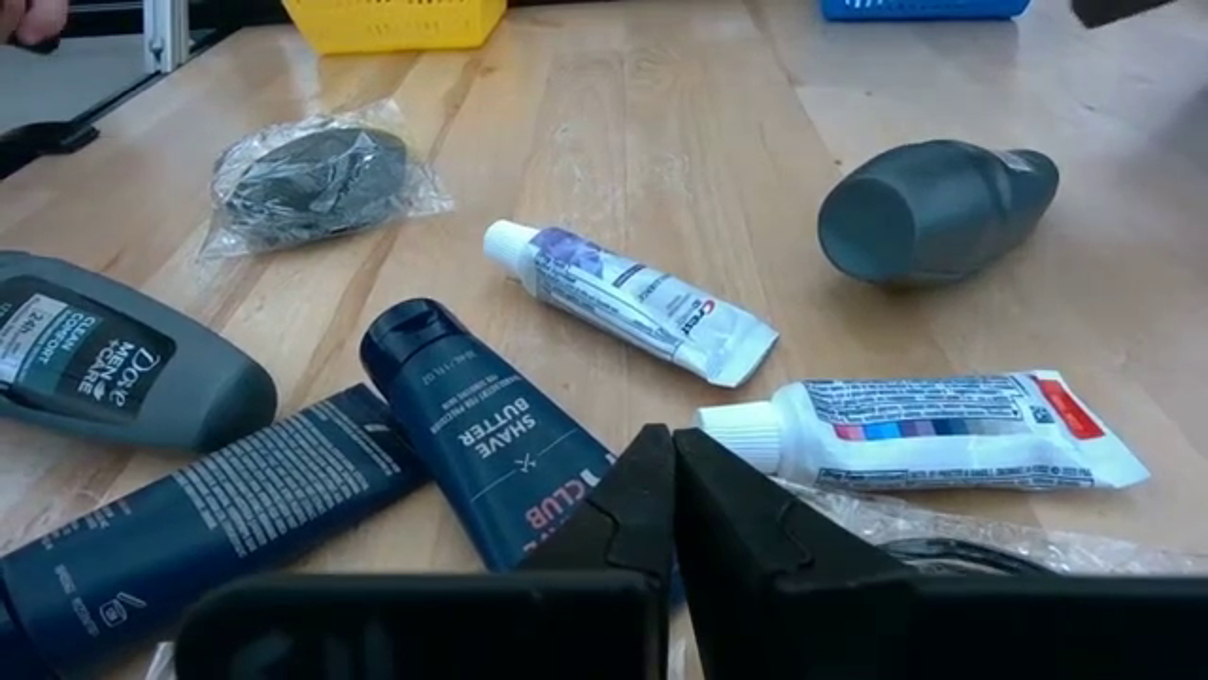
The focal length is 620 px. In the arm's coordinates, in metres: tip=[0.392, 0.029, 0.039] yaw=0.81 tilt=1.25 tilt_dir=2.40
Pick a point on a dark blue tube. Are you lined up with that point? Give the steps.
Dark blue tube: pixel (102, 582)
Where the gripper would land if lowered vertically: (668, 585)
Error right in the image: about -0.114 m
Error up in the image: about -0.008 m
Image right, in the arm's axes = (cos(yaw), sin(yaw)) = (cos(0.81), sin(0.81)) = (0.689, 0.724)
Image up, in the arm's axes = (-sin(yaw), cos(yaw)) = (-0.724, 0.689)
Move = error right * image right + error up * image up = -0.114 * (0.689, 0.724) + (-0.008) * (-0.724, 0.689) = (-0.073, -0.088) m
New position = tip + move = (0.392, 0.029) + (-0.073, -0.088) = (0.319, -0.059) m
Distance to move = sqrt((-0.073)^2 + (-0.088)^2) = 0.114 m
Lined up (within 0.02 m)? 0.114 >= 0.02, so no
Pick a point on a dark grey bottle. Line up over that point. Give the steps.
Dark grey bottle: pixel (940, 204)
Where the gripper would land if lowered vertically: (668, 585)
Error right in the image: about 0.086 m
Error up in the image: about 0.088 m
Image right, in the arm's axes = (cos(yaw), sin(yaw)) = (cos(0.81), sin(0.81)) = (0.689, 0.724)
Image up, in the arm's axes = (-sin(yaw), cos(yaw)) = (-0.724, 0.689)
Move = error right * image right + error up * image up = 0.086 * (0.689, 0.724) + 0.088 * (-0.724, 0.689) = (-0.004, 0.123) m
New position = tip + move = (0.392, 0.029) + (-0.004, 0.123) = (0.388, 0.152) m
Distance to move = sqrt((-0.004)^2 + 0.123^2) = 0.123 m
Already lined up (within 0.02 m)? 0.123 >= 0.02, so no
